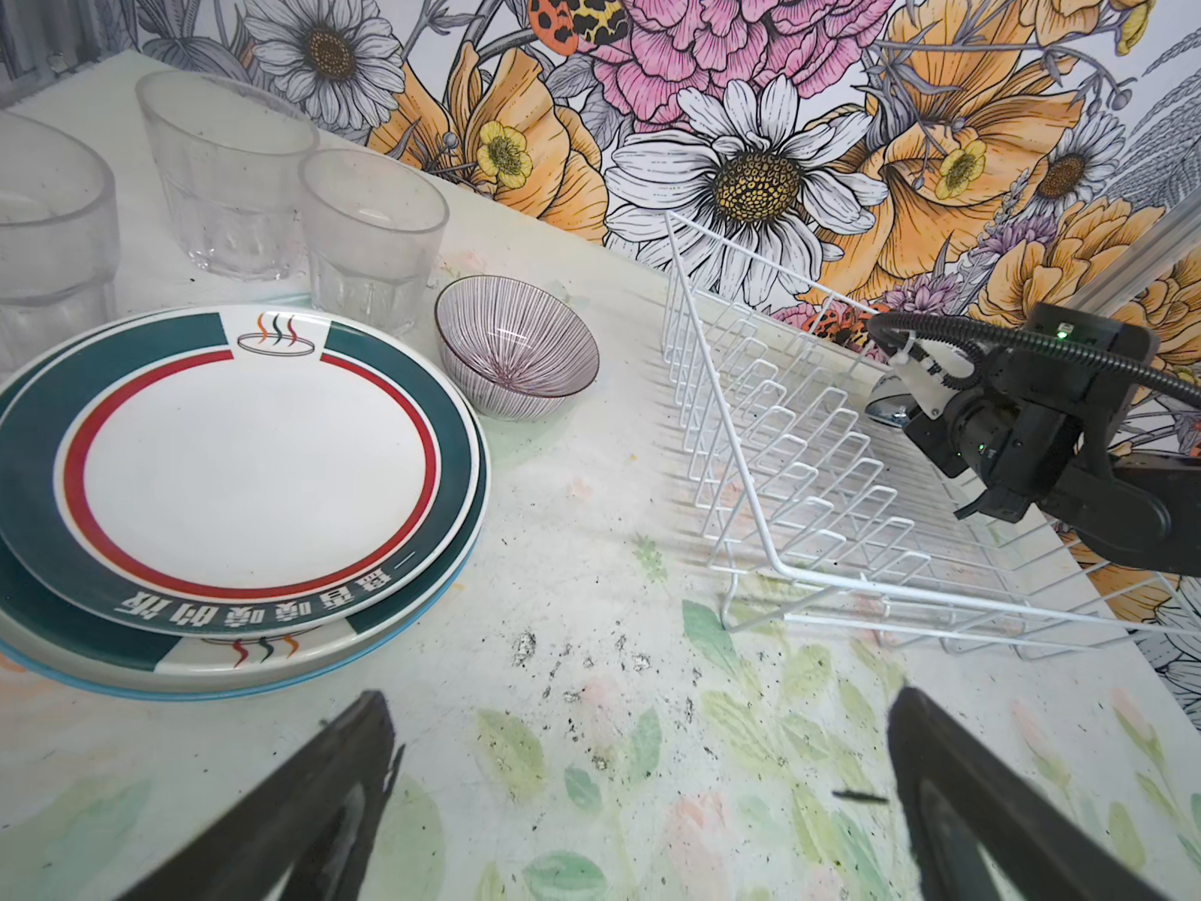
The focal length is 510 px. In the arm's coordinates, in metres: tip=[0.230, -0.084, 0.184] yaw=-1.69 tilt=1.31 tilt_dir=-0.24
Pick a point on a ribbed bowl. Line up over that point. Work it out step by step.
Ribbed bowl: at (518, 348)
Going straight down, the gripper lands at: (445, 881)
Offset right in the picture ≈ -0.031 m, after correcting for the viewing angle (in raw pixels, the point is right of the landing spot)
Offset up in the picture ≈ 0.293 m
Picture right, in the arm's axes = (cos(yaw), sin(yaw)) = (cos(-1.69), sin(-1.69)) = (-0.119, -0.993)
Picture up, in the arm's axes = (-sin(yaw), cos(yaw)) = (0.993, -0.119)
Move = offset right * picture right + offset up * picture up = -0.031 * (-0.119, -0.993) + 0.293 * (0.993, -0.119) = (0.295, -0.004) m
New position = tip + move = (0.230, -0.084) + (0.295, -0.004) = (0.525, -0.088) m
Length of the move = sqrt(0.295^2 + (-0.004)^2) = 0.295 m
Lined up already (within 0.02 m)? 0.295 >= 0.02, so no
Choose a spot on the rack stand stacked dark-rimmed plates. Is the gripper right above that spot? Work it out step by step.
Rack stand stacked dark-rimmed plates: at (254, 468)
Going straight down, the gripper lands at: (445, 881)
Offset right in the picture ≈ -0.133 m
Offset up in the picture ≈ 0.134 m
Picture right, in the arm's axes = (cos(yaw), sin(yaw)) = (cos(-1.69), sin(-1.69)) = (-0.119, -0.993)
Picture up, in the arm's axes = (-sin(yaw), cos(yaw)) = (0.993, -0.119)
Move = offset right * picture right + offset up * picture up = -0.133 * (-0.119, -0.993) + 0.134 * (0.993, -0.119) = (0.149, 0.116) m
New position = tip + move = (0.230, -0.084) + (0.149, 0.116) = (0.379, 0.032) m
Length of the move = sqrt(0.149^2 + 0.116^2) = 0.189 m
Lined up (within 0.02 m)? 0.189 >= 0.02, so no
